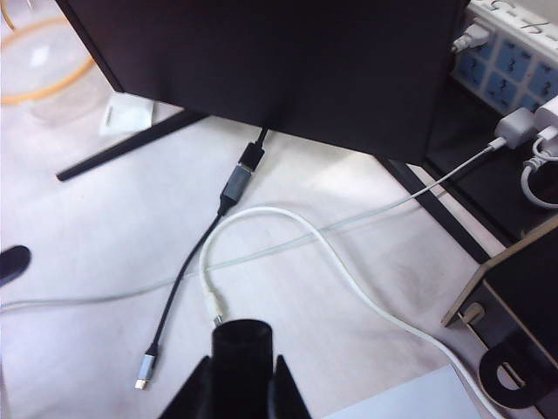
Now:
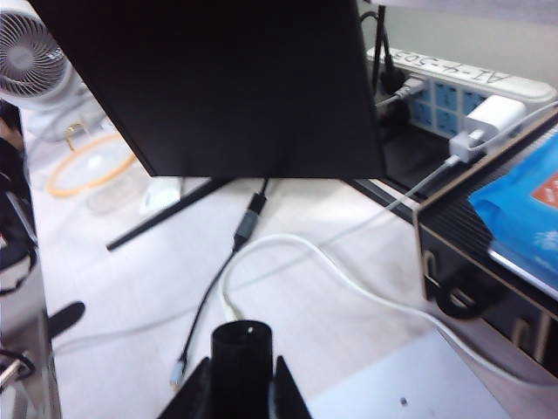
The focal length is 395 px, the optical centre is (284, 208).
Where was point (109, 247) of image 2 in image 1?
[60, 177]
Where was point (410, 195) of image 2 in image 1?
[441, 181]
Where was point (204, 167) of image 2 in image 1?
[185, 96]
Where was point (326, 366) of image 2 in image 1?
[321, 388]
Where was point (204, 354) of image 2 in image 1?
[178, 347]
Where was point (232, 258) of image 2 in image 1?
[217, 224]
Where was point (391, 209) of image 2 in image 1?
[417, 196]
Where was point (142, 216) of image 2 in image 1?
[102, 140]
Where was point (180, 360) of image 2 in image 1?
[150, 350]
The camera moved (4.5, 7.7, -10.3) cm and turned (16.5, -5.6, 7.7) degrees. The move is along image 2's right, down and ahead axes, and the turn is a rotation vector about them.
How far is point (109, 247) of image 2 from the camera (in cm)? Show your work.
Same point in image 1: (60, 177)
Lens distortion: small
Without the rotation = (60, 177) rotated by (-16.5, 5.6, -7.7) degrees = (108, 318)
Shift in y = 318 - 247 = 71 px
Pixels from centre = 318 - 208 = 110 px
Depth = (focal length · move down - pixels from centre · move ahead) / shift = (395 · 7.7 - 110 · (-10.3)) / 71 = (3041.5 - (-1133)) / 71 = 4174.5 / 71 = 58.8 cm
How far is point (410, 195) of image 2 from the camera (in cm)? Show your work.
Same point in image 1: (441, 181)
Lens distortion: small
Without the rotation = (441, 181) rotated by (-16.5, 5.6, -7.7) degrees = (493, 272)
Shift in x = 493 - 410 = 83 px
Pixels from centre = 493 - 284 = 209 px
Depth = (focal length · move right - pixels from centre · move ahead) / shift = (395 · 4.5 - 209 · (-10.3)) / 83 = (1777.5 - (-2152.7)) / 83 = 3930.2 / 83 = 47.4 cm
